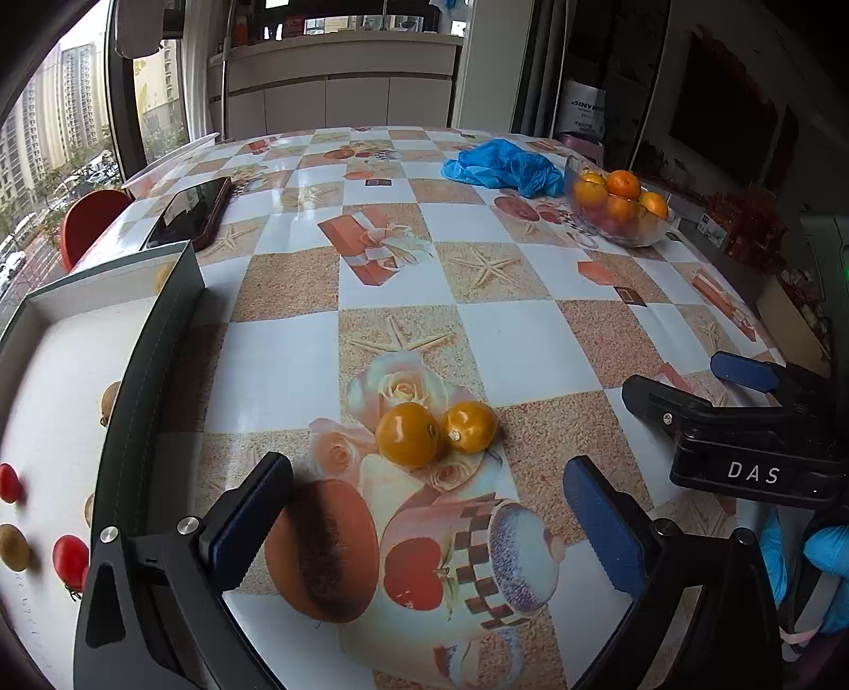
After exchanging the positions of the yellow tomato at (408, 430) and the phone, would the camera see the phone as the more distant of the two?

No

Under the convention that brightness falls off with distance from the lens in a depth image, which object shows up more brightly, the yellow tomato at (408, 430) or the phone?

The yellow tomato

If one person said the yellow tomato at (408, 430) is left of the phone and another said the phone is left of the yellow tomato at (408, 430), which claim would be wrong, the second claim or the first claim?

The first claim

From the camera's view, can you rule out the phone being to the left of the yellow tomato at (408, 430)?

No

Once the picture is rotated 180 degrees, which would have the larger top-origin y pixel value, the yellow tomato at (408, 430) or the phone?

The phone

